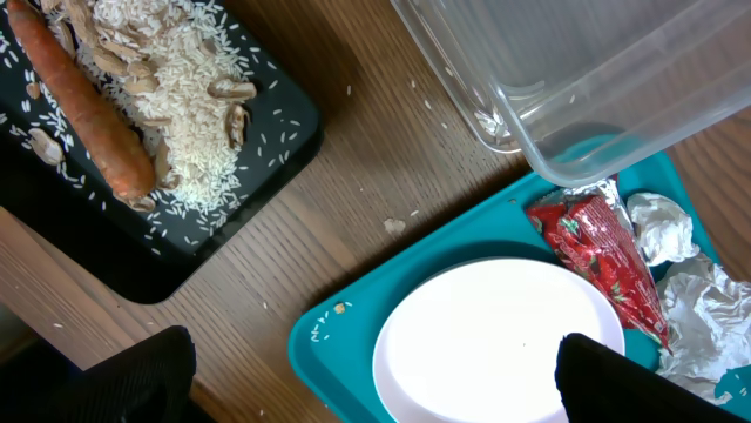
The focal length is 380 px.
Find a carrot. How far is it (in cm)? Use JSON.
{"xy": [110, 141], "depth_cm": 22.5}
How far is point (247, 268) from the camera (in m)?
0.291
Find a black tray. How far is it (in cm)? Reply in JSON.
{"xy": [97, 235], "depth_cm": 26.7}
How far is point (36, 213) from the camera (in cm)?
24.7
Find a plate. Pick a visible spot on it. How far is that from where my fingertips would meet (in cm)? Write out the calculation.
Where the fingertips would meet: at (373, 347), depth ≈ 9.5 cm
Plate: at (465, 354), depth ≈ 30.3 cm
Forward = object depth - fingertip depth = 30.3 - 9.5 = 20.8 cm
Right of the fingertips ≈ 7.1 cm
Down from the fingertips ≈ 7.9 cm
Distance = √(forward² + right² + down²) = √(20.8² + 7.1² + 7.9²) = 23.4 cm
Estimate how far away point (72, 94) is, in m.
0.221
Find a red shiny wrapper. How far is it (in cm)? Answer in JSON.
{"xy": [580, 227], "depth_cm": 23.8}
